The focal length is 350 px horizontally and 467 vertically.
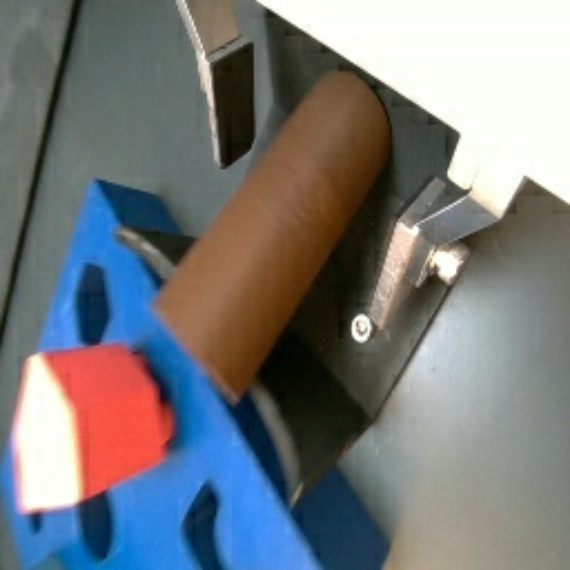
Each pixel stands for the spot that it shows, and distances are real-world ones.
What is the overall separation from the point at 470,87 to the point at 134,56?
0.29 meters

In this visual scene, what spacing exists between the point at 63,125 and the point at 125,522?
0.29 metres

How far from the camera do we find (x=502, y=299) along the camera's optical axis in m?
0.14

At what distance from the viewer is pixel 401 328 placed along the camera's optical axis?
0.516ft

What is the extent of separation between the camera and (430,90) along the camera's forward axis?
6.9cm

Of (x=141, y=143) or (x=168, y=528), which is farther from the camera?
(x=141, y=143)

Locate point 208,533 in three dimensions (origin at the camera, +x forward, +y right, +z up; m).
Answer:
(0.181, -0.037, -0.096)

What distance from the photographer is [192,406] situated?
16.9 centimetres

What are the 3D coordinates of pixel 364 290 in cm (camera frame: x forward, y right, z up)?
(16.7, 4.1, -0.1)

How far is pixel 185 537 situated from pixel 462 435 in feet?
0.45

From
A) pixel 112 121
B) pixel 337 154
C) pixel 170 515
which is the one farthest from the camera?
pixel 112 121

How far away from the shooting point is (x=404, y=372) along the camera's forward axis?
16.2cm

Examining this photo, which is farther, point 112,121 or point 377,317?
point 112,121

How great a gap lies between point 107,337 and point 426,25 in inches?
8.00

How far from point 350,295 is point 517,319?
6.9 centimetres

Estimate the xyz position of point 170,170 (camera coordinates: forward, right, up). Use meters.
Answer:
(0.254, -0.079, 0.064)

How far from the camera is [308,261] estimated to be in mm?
124

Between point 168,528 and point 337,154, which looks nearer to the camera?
point 337,154

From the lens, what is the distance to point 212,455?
0.531 feet

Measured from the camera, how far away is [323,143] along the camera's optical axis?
0.417ft

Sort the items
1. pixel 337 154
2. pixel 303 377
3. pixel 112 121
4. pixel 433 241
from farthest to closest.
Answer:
1. pixel 112 121
2. pixel 303 377
3. pixel 337 154
4. pixel 433 241

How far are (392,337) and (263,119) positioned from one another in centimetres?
12.1

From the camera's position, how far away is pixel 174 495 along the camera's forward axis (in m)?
0.18
